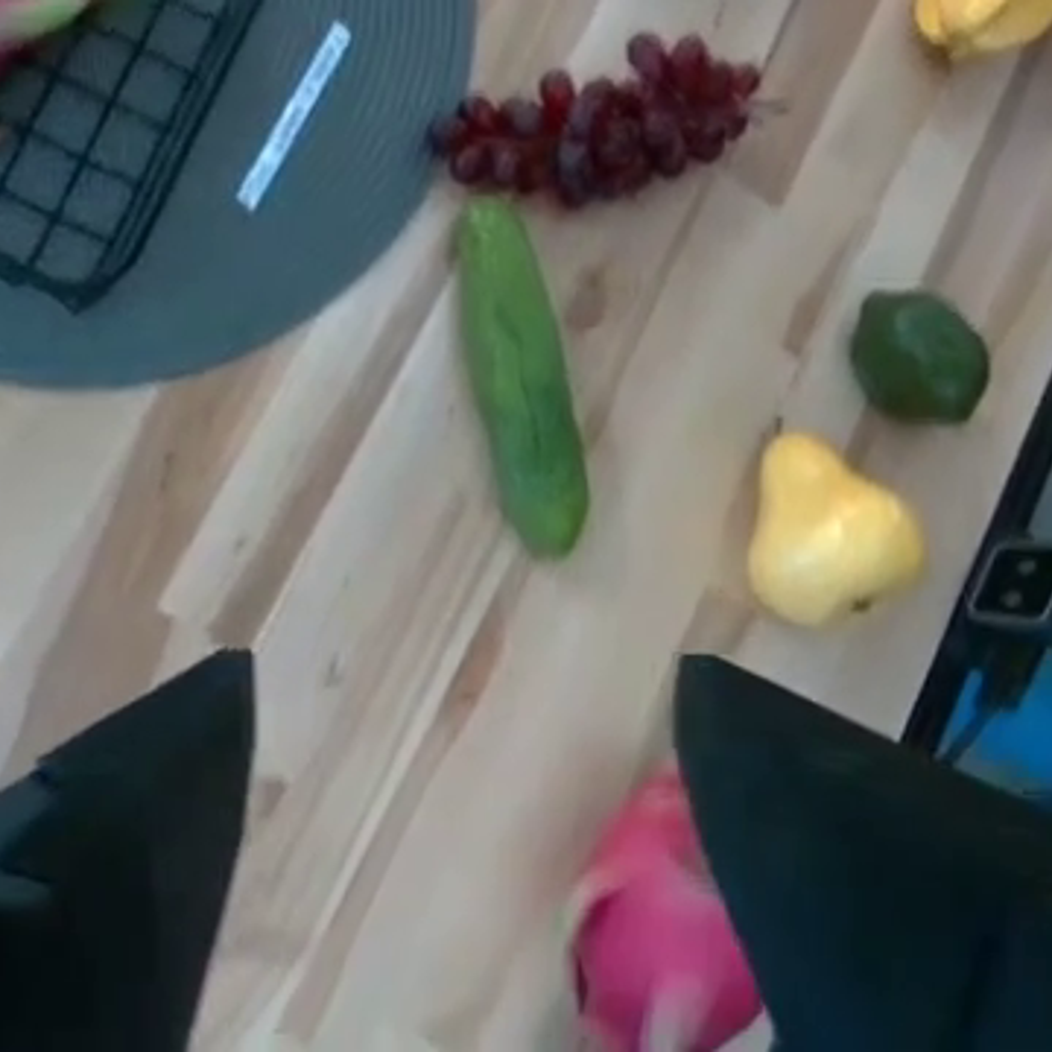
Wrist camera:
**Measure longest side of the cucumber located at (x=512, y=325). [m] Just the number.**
0.161

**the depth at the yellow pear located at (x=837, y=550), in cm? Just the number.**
40.4

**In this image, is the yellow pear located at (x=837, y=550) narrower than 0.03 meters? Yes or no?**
no

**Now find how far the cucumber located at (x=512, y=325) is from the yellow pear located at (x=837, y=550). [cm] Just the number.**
16.9

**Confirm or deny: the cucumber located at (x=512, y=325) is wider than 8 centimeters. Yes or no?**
no

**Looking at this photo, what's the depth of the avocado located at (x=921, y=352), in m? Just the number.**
0.441

